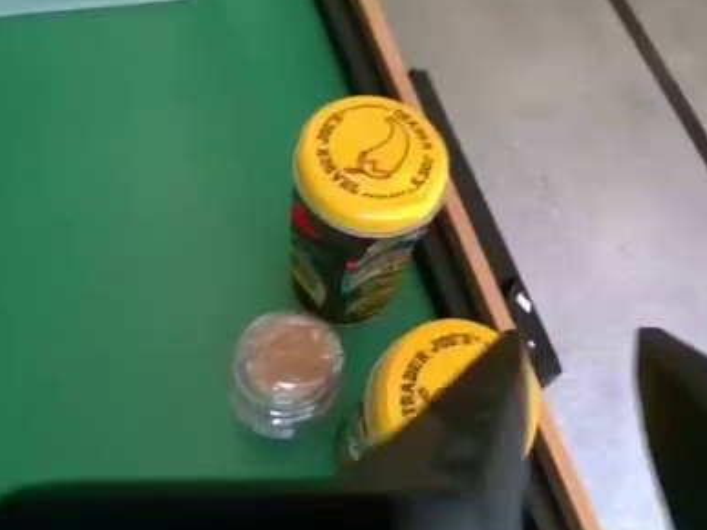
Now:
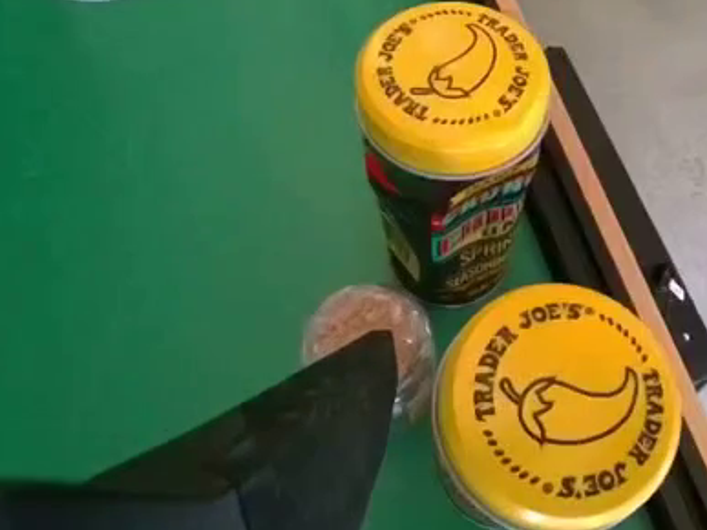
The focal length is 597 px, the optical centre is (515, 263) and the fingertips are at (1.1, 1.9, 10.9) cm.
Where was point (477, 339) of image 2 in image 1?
[401, 359]
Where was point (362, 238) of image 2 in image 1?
[264, 264]
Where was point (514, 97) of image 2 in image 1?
[422, 179]
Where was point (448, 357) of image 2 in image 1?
[377, 373]
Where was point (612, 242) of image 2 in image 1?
[480, 273]
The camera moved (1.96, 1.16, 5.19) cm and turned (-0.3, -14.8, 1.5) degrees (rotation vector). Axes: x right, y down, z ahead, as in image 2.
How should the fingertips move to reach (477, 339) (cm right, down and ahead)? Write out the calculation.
Match in image 1: (401, 359)
Lens distortion: small
Without the rotation = (401, 359) rotated by (0.3, 14.8, -1.5) degrees = (559, 355)
Parallax in x = 559 - 477 = 82 px
Pixels from centre = 559 - 515 = 44 px
Depth = (focal length × move right - pixels from centre × move ahead) / parallax = (597 × 1.96 - 44 × 5.19) / 82 = (1170.12 - 228.36) / 82 = 941.76 / 82 = 11.5 cm
Right of the camera = (x - centre x) × depth / focal length = (477 - 515) × 11.5 / 597 = -0.7 cm
Down from the camera = (y - centre y) × depth / focal length = (339 - 263) × 11.5 / 597 = 1.5 cm
From the fingertips = (right, down, depth) - fingertips = (-0.7, 1.5, 11.5) - (1.1, 1.9, 10.9) = (-1.8, -0.4, 0.6) cm
If I closed now, would that point be between the fingertips? maybe
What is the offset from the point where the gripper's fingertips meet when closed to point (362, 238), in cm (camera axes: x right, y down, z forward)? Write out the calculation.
Match in image 1: (264, 264)
Lens distortion: small
Without the rotation = (264, 264) rotated by (0.3, 14.8, -1.5) degrees = (431, 265)
Parallax in x = 431 - 362 = 69 px
Pixels from centre = 431 - 515 = -84 px
Depth = (focal length × move right - pixels from centre × move ahead) / parallax = (597 × 1.96 - (-84) × 5.19) / 69 = (1170.12 - (-435.96)) / 69 = 1606.08 / 69 = 23.3 cm
Right of the camera = (x - centre x) × depth / focal length = (362 - 515) × 23.3 / 597 = -6.0 cm
Down from the camera = (y - centre y) × depth / focal length = (238 - 263) × 23.3 / 597 = -1.0 cm
From the fingertips = (right, down, depth) - fingertips = (-6.0, -1.0, 23.3) - (1.1, 1.9, 10.9) = (-7.1, -2.9, 12.4) cm
If I closed now, would that point be between the fingertips? no
